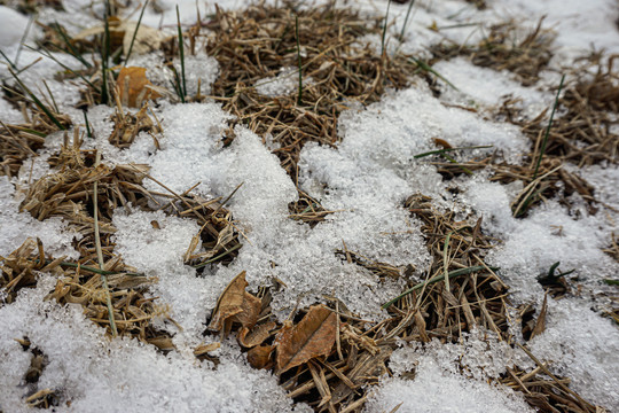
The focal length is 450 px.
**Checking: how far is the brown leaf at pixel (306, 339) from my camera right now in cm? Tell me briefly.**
Estimated at 21.4 centimeters.

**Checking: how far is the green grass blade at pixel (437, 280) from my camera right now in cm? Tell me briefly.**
Estimated at 24.1 centimeters.

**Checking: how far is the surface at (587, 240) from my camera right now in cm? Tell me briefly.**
Estimated at 27.2 centimeters.

